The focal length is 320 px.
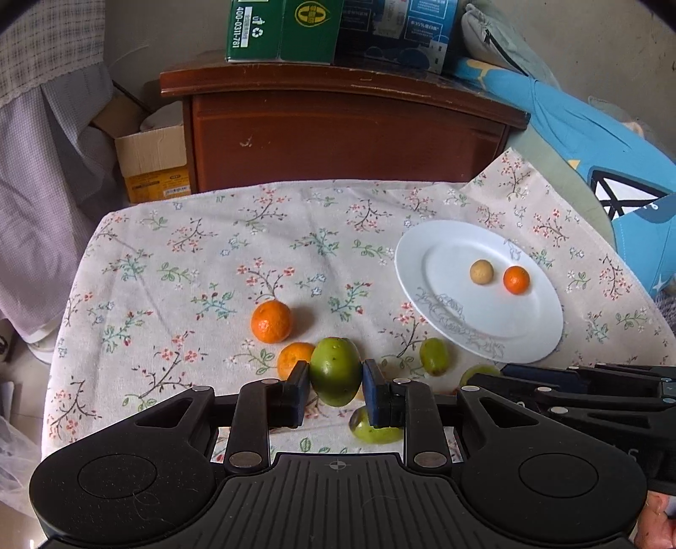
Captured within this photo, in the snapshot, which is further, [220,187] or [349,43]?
[349,43]

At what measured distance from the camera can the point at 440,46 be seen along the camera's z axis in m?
0.432

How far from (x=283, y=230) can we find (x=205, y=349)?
0.161 metres

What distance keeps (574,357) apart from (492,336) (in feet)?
0.387

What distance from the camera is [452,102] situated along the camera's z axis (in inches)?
13.08

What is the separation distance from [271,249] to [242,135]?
0.482 ft

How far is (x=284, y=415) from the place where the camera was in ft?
0.338

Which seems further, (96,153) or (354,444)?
(96,153)

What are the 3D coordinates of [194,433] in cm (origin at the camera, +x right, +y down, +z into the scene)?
(-3.8, 3.7, 7.1)

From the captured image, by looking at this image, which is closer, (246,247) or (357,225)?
(246,247)

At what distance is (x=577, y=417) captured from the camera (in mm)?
83

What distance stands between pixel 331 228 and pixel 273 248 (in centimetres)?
7.4

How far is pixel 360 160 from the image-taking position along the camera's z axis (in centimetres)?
39.4

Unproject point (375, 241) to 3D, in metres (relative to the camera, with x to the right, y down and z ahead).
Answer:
(0.041, -0.056, 0.349)

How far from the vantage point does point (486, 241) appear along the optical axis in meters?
0.372

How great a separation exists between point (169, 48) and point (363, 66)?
52.2cm

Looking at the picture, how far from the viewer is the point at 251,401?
0.090m

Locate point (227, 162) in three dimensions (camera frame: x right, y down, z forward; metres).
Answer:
(-0.136, -0.157, 0.345)

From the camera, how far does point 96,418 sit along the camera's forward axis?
0.168m

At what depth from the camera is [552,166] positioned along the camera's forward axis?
13.76 inches

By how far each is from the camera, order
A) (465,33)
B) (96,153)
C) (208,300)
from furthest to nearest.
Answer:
1. (465,33)
2. (96,153)
3. (208,300)

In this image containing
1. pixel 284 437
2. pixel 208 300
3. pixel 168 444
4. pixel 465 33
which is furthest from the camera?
pixel 465 33

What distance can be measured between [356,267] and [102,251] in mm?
284
